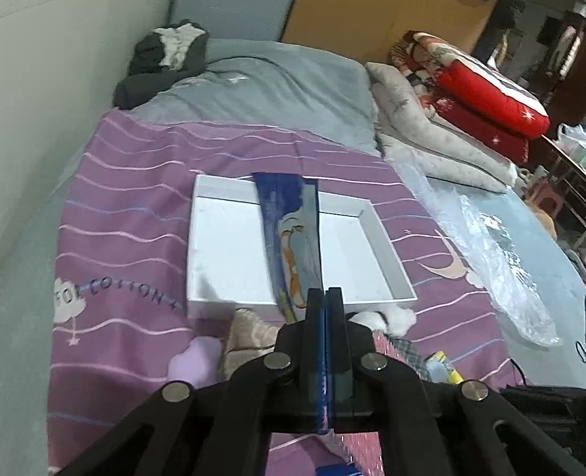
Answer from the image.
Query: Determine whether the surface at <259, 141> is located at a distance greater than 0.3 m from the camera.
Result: yes
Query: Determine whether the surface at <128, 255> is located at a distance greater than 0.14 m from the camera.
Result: yes
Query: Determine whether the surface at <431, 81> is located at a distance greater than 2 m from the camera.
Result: no
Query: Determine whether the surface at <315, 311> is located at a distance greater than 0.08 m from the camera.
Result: yes
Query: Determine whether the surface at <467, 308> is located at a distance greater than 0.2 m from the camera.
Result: yes
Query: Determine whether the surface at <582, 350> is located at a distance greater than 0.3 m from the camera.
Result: yes
